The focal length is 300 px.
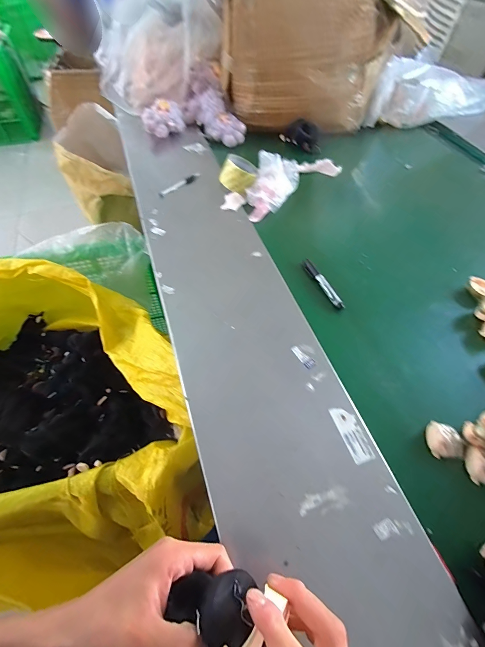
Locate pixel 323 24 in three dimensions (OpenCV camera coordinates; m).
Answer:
(0.204, -0.756, 0.768)

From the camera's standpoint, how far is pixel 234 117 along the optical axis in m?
0.949

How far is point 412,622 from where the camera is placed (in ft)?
1.079

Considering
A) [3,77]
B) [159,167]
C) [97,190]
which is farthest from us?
[3,77]

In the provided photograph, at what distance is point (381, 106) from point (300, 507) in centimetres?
119.3

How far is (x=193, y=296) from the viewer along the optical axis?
57.8 centimetres

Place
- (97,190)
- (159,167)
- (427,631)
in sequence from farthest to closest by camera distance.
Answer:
(97,190) > (159,167) > (427,631)

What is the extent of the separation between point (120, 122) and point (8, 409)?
3.037 feet

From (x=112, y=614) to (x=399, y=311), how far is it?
58.3 centimetres

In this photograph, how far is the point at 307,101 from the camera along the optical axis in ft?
2.999

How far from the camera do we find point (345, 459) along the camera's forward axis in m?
0.415

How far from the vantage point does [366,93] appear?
94.9 cm

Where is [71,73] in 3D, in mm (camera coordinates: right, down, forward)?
(-950, -1391, 1688)

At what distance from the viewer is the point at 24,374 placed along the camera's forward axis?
0.763 meters

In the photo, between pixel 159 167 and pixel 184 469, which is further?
pixel 159 167

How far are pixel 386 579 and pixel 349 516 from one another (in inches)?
2.73

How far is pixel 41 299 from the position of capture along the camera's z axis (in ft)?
2.904

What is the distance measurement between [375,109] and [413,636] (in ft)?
4.158

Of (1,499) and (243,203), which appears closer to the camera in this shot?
(1,499)

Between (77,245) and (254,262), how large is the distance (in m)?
0.564

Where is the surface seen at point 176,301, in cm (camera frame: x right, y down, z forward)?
(-12.3, -4.1, 56.5)

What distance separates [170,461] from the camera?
525mm

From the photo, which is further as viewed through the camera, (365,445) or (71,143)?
(71,143)
